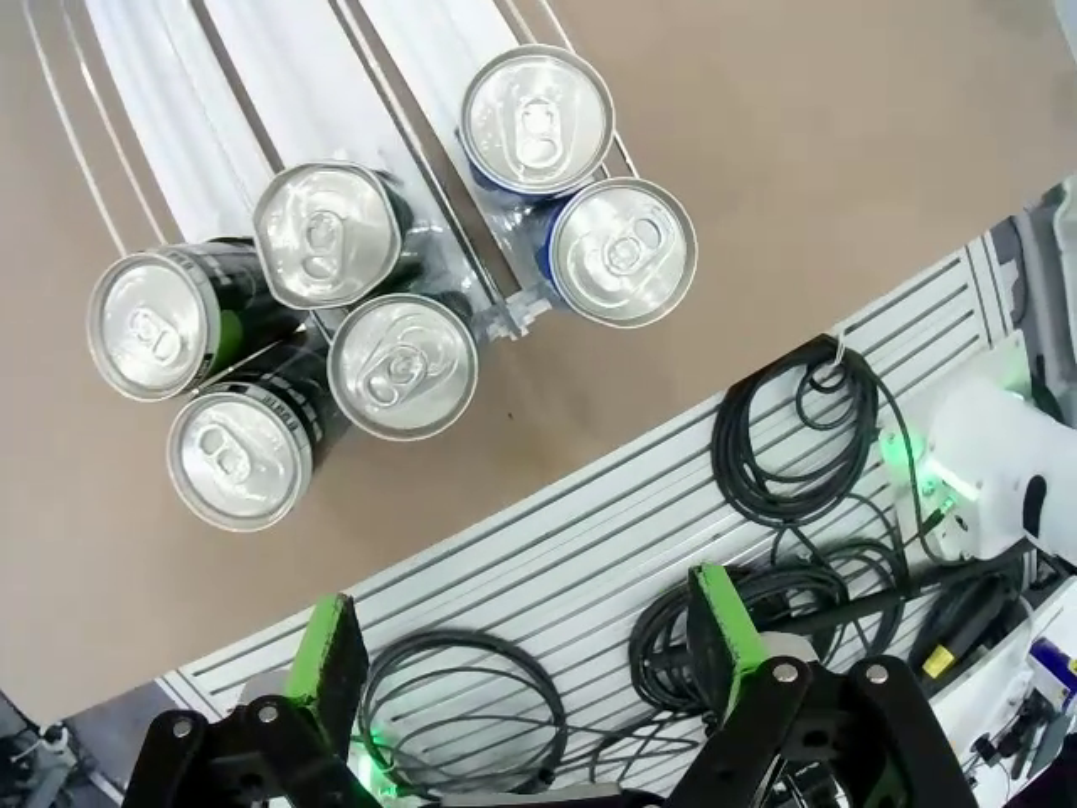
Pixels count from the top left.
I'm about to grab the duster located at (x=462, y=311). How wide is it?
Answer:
The camera can't see the duster from here.
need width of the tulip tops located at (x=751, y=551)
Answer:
I can't tell, because I don't see any tulip tops.
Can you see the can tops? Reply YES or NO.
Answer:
YES
